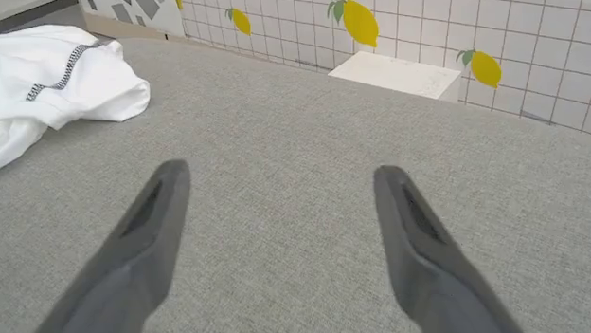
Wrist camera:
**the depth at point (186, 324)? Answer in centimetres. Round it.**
23 cm

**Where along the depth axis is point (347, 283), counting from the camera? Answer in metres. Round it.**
0.24 m

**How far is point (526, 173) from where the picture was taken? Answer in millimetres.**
302 mm

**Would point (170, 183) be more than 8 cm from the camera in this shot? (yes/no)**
Yes

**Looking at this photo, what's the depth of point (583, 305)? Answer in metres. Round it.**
0.22 m

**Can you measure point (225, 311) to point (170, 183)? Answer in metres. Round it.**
0.15 m

